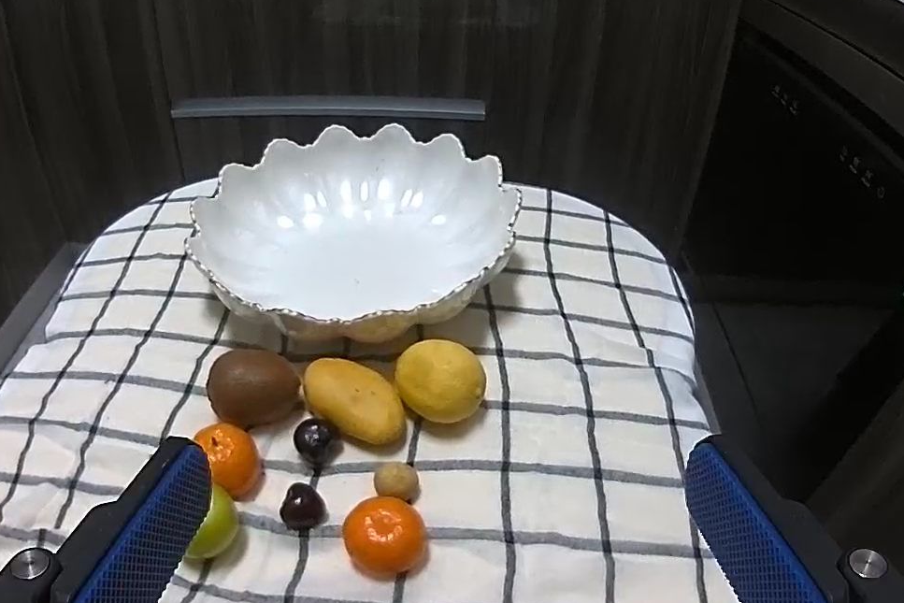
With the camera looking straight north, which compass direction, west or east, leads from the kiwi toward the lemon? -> east
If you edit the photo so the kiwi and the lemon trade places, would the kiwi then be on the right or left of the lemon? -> right
